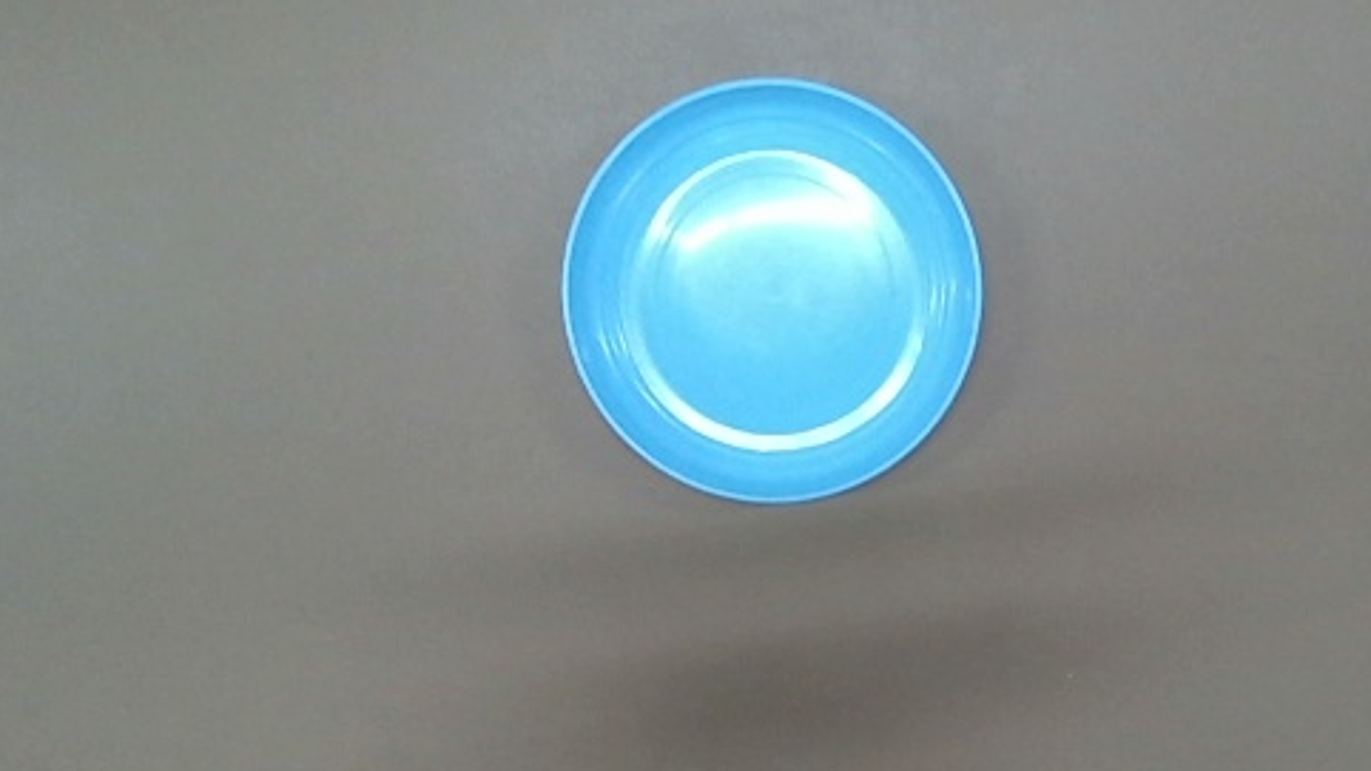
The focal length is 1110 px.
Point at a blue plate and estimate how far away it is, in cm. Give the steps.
Position in the image: (775, 288)
Edges: (773, 81), (773, 502)
Apparent size = 502 − 81 = 421 px
Actual size ≈ 19.7 cm
Distance from the camera = focal length × actual size ÷ apparent size = 1110 × 19.7 ÷ 421 = 51.9 cm
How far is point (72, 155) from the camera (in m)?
0.528
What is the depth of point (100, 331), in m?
0.543
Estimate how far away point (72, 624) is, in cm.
56.9
